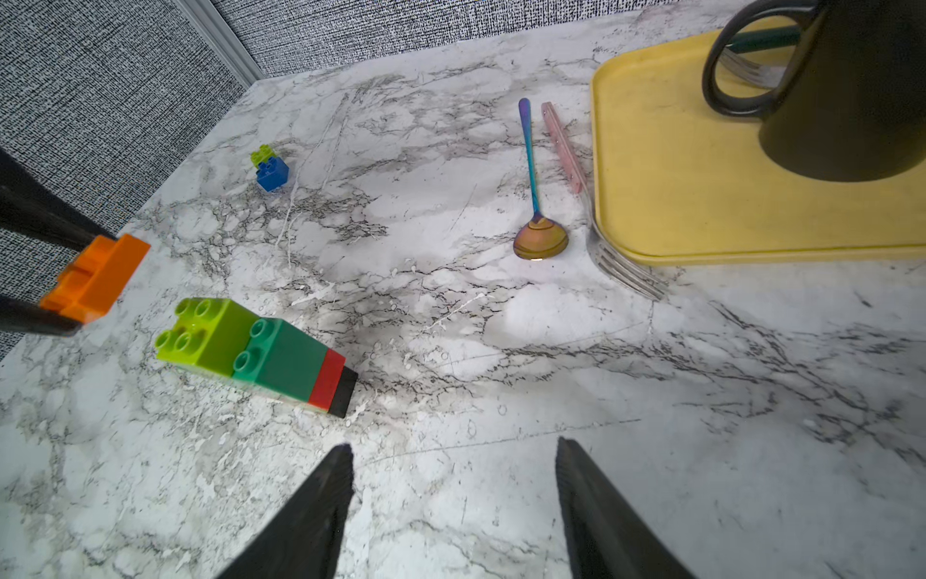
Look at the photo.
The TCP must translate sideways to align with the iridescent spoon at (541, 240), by six centimetres right.
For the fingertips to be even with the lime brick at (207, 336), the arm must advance six centimetres.
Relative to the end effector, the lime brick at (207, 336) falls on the left.
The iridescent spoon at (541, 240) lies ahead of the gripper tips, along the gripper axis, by sixteen centimetres.
